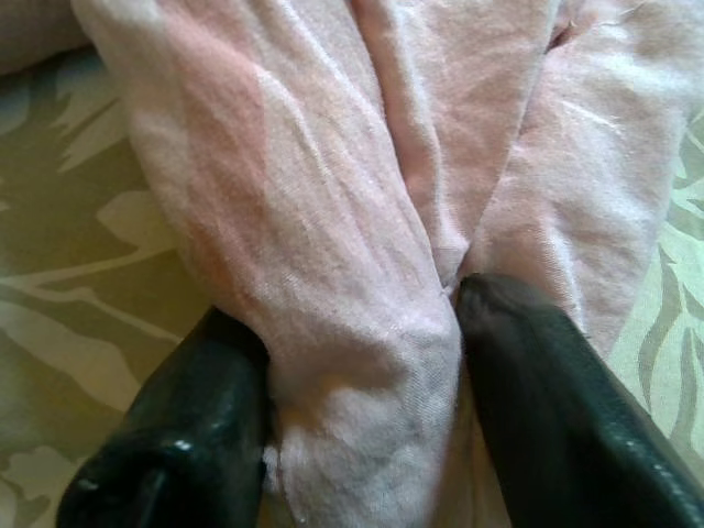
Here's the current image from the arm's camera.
Tell me the distance between the surface at x=25, y=290 and the surface at x=67, y=383. Roughly is fine. About 0.02 meters.
Let me know the depth of the surface at x=183, y=26. Roughly is fine. About 0.06 meters.
In this picture, how far from the camera is the surface at x=234, y=147? Roughly is fine. About 0.06 meters.
What distance separates the surface at x=67, y=383 from the camera? Roughly is fine. About 0.09 meters.
